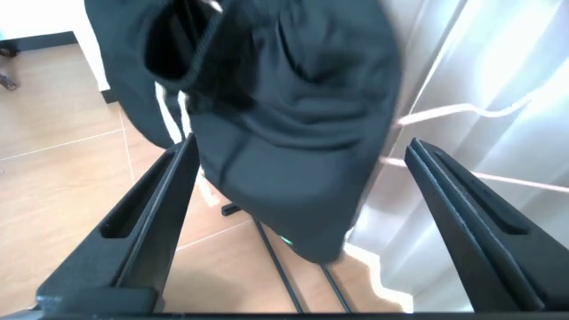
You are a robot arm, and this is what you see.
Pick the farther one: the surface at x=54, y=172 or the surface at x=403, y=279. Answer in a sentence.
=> The surface at x=54, y=172 is more distant.
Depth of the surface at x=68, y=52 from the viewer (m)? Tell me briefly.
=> Roughly 2.06 meters.
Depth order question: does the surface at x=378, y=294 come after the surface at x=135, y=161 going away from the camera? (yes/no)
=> no
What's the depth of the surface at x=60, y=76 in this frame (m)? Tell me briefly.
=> Depth: 1.86 meters.
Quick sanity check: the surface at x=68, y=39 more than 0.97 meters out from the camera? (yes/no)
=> yes
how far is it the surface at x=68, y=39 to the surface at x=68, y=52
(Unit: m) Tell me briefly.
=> ~0.11 meters
